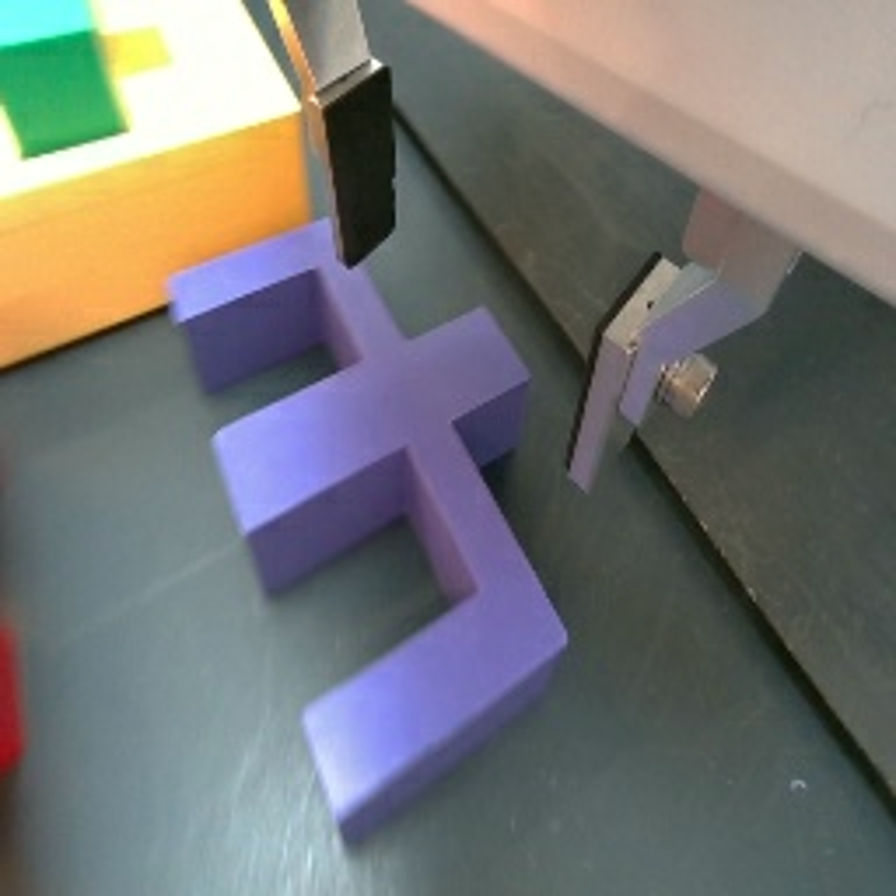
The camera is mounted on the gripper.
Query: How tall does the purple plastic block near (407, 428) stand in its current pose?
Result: 3.0cm
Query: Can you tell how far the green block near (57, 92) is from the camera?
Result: 18.4cm
